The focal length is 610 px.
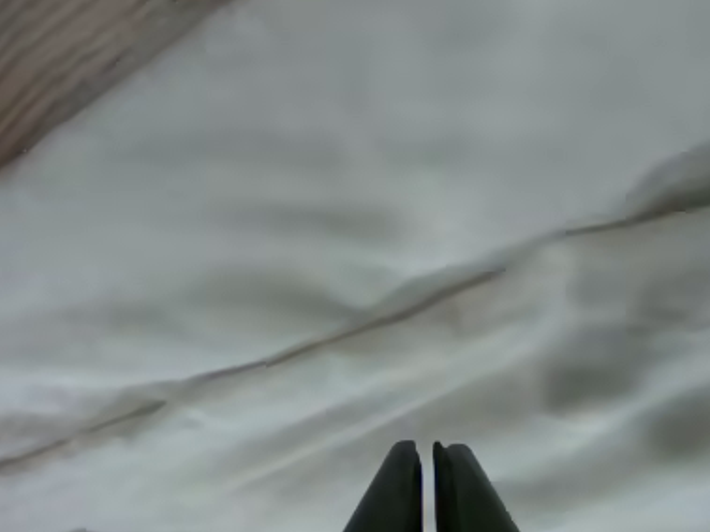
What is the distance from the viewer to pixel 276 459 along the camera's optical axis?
166mm

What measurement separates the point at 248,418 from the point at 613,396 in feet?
0.299

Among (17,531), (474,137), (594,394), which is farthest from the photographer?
(17,531)

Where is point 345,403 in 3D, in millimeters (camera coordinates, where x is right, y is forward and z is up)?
(-2, 148, -33)

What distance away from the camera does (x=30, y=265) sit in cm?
16.6

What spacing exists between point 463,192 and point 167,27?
0.060m

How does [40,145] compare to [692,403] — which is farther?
[40,145]

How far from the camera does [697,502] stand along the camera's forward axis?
0.130m

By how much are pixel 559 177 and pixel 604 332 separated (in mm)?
35

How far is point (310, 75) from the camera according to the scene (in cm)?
10.7

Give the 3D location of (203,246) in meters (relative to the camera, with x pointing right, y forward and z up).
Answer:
(-0.033, 0.139, 0.004)

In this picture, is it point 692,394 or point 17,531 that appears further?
point 17,531

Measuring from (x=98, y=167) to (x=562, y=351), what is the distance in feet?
0.346

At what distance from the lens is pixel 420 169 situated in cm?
10.9

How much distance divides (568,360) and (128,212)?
0.101 metres

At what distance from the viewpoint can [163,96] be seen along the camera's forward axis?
0.121 meters

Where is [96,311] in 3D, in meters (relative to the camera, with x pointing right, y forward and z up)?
(-0.065, 0.167, -0.012)

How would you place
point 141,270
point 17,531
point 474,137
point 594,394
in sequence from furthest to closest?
point 17,531, point 141,270, point 594,394, point 474,137

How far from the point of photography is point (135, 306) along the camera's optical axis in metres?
0.159

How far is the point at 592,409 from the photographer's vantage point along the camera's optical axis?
12.5cm

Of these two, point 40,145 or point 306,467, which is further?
point 306,467

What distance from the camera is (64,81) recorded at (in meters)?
0.128

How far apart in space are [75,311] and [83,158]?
5.0cm
